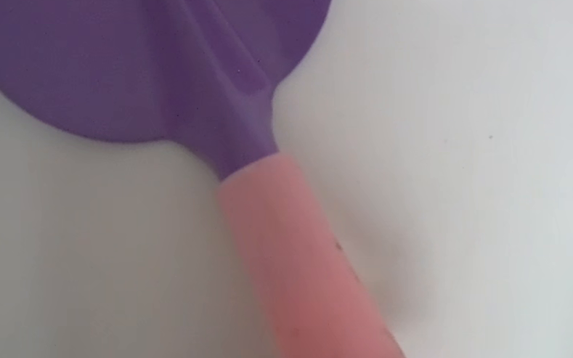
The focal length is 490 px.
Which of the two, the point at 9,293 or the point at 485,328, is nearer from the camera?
the point at 9,293

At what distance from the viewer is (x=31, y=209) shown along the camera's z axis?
0.323 feet

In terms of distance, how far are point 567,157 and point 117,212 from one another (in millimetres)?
110

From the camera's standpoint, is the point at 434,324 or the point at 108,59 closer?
the point at 108,59

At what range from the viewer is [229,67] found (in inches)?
3.96

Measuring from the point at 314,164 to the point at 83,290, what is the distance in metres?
0.053

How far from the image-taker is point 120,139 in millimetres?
100

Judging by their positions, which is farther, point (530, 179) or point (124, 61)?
point (530, 179)

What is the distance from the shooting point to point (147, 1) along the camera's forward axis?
0.320 feet

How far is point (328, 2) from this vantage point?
0.105m

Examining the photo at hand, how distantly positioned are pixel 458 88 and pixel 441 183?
2.2cm

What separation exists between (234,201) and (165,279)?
23mm

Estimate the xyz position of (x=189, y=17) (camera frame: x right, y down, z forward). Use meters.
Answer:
(-0.018, -0.030, 0.098)

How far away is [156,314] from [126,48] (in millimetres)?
51

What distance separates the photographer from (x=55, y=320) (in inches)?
3.99

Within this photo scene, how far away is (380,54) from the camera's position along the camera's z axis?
110 mm

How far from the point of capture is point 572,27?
11.9 cm

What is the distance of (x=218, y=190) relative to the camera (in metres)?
0.104

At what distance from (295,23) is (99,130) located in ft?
0.146

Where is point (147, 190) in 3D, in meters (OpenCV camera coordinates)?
(-0.028, 0.002, 0.103)

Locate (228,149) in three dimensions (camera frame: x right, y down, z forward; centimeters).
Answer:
(-1.1, -0.6, 10.2)
